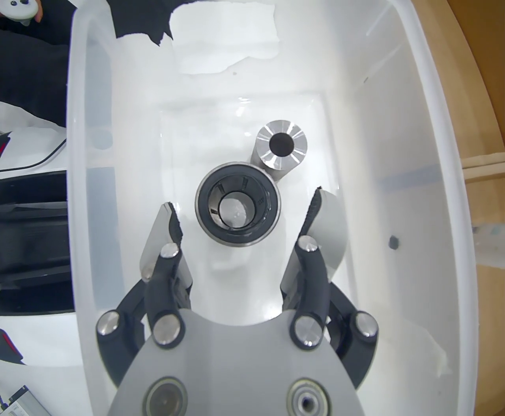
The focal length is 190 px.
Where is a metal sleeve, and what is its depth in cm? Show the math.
Position in the image: (276, 159)
Edge pixels: (258, 131), (299, 163)
Size in the image = √((299 − 258)² + (163 − 131)²) = 52 px
Real size ≈ 3.8 cm
Depth = focal length × real size ÷ size in the image = 190 × 3.8 ÷ 52 = 13.9 cm
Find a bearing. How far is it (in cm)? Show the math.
Position in the image: (207, 213)
Edge pixels: (195, 201), (280, 206)
Size in the image = √((280 − 195)² + (206 − 201)²) = 85 px
Real size ≈ 5.0 cm
Depth = focal length × real size ÷ size in the image = 190 × 5.0 ÷ 85 = 11.2 cm
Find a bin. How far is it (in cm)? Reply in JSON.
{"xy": [375, 138], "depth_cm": 13.9}
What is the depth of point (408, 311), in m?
0.120
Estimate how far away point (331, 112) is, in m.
0.194
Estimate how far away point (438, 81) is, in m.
0.093
